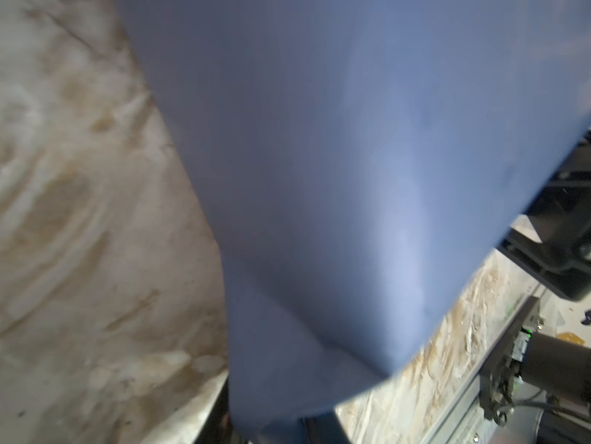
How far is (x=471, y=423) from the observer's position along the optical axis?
0.975 feet

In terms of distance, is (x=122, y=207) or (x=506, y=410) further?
(x=506, y=410)

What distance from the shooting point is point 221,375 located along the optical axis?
0.322 ft

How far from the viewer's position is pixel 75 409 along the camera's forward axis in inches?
2.70

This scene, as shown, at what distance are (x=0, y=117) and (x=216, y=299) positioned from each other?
7.9 cm

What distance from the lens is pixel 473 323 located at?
275 mm

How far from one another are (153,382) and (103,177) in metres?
0.068

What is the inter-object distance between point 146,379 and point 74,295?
0.036m

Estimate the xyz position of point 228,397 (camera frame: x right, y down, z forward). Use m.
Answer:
(-0.020, 0.048, 0.069)

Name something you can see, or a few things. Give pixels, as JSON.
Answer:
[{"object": "sheet", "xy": [347, 173]}]

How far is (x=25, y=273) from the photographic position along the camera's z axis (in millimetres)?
61

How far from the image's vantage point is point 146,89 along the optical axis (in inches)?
3.07

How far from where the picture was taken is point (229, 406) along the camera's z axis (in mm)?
66

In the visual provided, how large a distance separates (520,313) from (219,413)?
464 millimetres

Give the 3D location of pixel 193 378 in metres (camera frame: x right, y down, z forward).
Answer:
(-0.040, 0.057, 0.091)

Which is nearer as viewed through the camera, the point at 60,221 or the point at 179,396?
the point at 60,221

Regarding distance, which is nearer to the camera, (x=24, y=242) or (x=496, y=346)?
(x=24, y=242)

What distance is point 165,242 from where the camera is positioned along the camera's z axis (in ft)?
0.272
